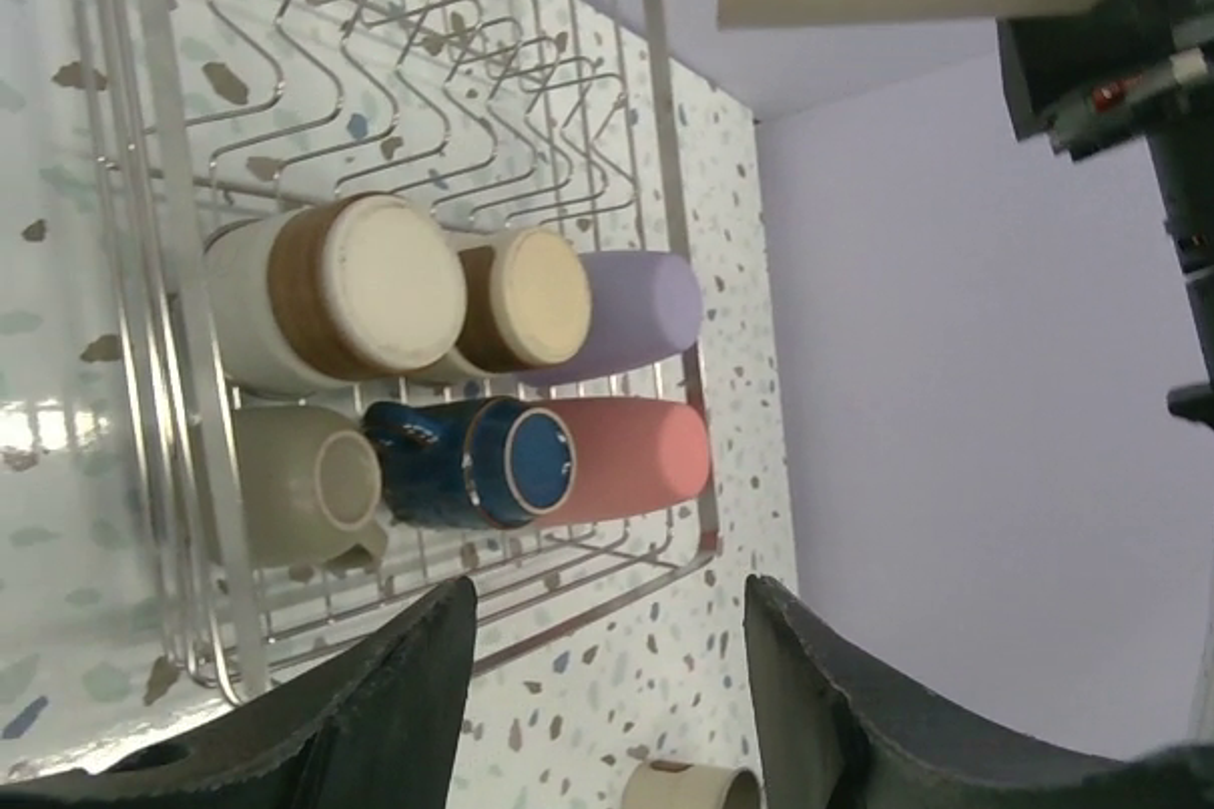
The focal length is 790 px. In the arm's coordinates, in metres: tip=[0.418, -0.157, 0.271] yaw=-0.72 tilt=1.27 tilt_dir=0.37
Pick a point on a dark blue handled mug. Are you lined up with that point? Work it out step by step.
Dark blue handled mug: at (474, 464)
Where the gripper would land if it went straight down: (47, 584)
Error right in the image ≈ 0.123 m
Error up in the image ≈ 0.054 m
Image right, in the arm's axes = (cos(yaw), sin(yaw)) = (cos(-0.72), sin(-0.72)) = (0.752, -0.659)
Image up, in the arm's axes = (-sin(yaw), cos(yaw)) = (0.659, 0.752)
Move = error right * image right + error up * image up = 0.123 * (0.752, -0.659) + 0.054 * (0.659, 0.752) = (0.128, -0.040) m
Goal = tip + move = (0.418, -0.157) + (0.128, -0.040) = (0.546, -0.197) m
Distance to move = sqrt(0.128^2 + (-0.040)^2) = 0.134 m
Lined up (within 0.02 m)? 0.134 >= 0.02, so no
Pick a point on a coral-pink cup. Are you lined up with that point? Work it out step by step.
Coral-pink cup: at (639, 448)
Where the gripper would land if it went straight down: (47, 584)
Error right in the image ≈ 0.212 m
Error up in the image ≈ 0.073 m
Image right, in the arm's axes = (cos(yaw), sin(yaw)) = (cos(-0.72), sin(-0.72)) = (0.752, -0.659)
Image up, in the arm's axes = (-sin(yaw), cos(yaw)) = (0.659, 0.752)
Move = error right * image right + error up * image up = 0.212 * (0.752, -0.659) + 0.073 * (0.659, 0.752) = (0.208, -0.085) m
Goal = tip + move = (0.418, -0.157) + (0.208, -0.085) = (0.626, -0.242) m
Distance to move = sqrt(0.208^2 + (-0.085)^2) = 0.225 m
Lined up (within 0.02 m)? 0.225 >= 0.02, so no
